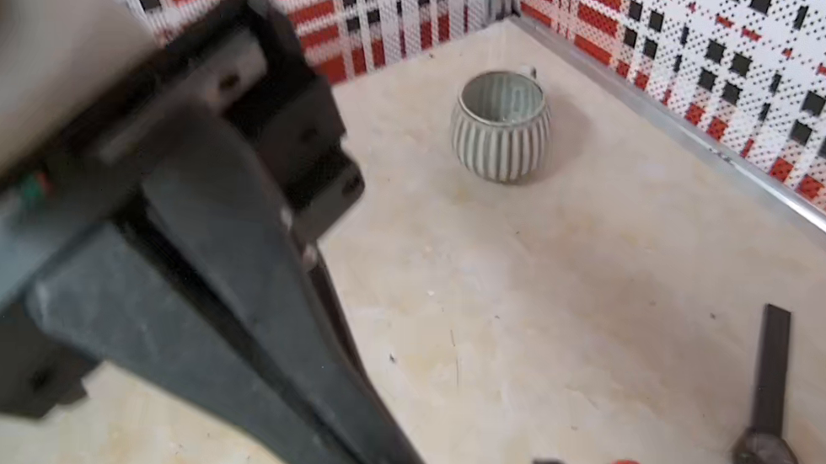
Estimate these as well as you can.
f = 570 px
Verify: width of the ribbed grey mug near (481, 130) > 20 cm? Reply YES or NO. NO
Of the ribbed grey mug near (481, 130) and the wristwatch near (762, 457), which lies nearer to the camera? the wristwatch
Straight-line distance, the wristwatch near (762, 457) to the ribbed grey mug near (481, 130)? ~32.4 cm
